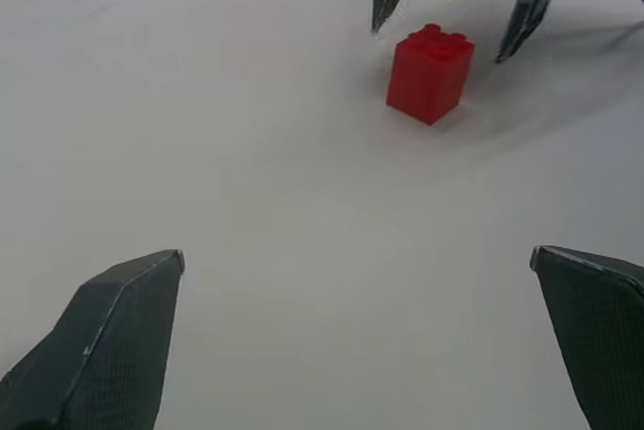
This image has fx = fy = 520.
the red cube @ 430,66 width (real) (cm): 4
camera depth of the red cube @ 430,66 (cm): 25
